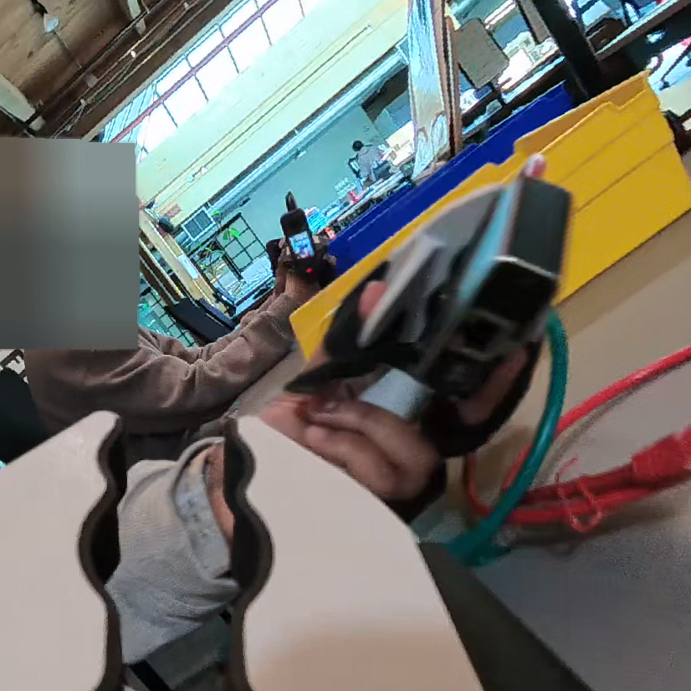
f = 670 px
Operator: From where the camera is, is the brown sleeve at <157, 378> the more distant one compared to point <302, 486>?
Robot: Yes
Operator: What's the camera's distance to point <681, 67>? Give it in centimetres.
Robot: Around 605.6 cm
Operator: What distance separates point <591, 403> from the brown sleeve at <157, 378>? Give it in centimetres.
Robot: Around 91.4 cm
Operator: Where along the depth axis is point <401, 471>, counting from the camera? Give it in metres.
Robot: Around 0.294 m
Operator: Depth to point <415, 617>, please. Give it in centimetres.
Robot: Around 8.3 cm
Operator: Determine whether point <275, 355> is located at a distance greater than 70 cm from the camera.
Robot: Yes
